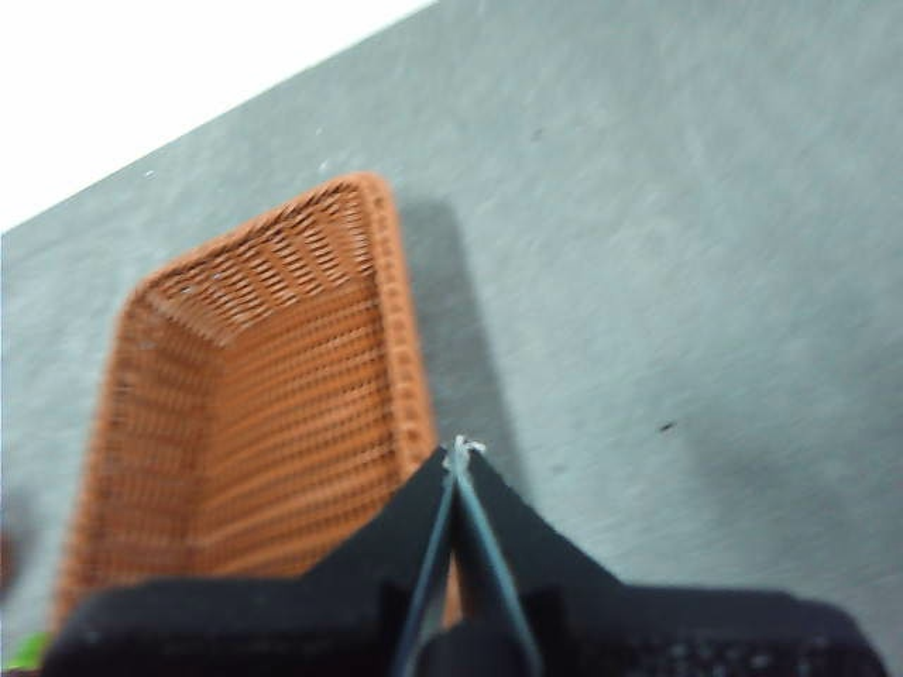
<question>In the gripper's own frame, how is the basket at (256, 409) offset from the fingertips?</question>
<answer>left: 12.1 cm, down: 10.4 cm, forward: 22.0 cm</answer>
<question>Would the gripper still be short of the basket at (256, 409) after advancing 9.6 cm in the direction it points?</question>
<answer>yep</answer>
